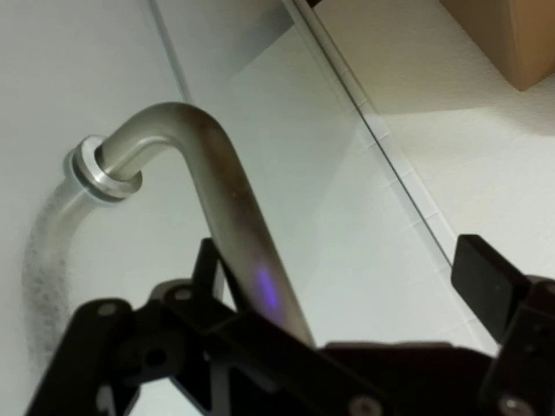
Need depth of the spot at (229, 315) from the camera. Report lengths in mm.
101 millimeters
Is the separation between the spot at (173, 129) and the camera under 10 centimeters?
No
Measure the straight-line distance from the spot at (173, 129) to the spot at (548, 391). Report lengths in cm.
14.4 centimeters
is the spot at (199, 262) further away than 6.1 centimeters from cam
Yes
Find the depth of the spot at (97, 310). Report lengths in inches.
4.1 inches
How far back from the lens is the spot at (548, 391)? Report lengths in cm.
7.4 centimeters
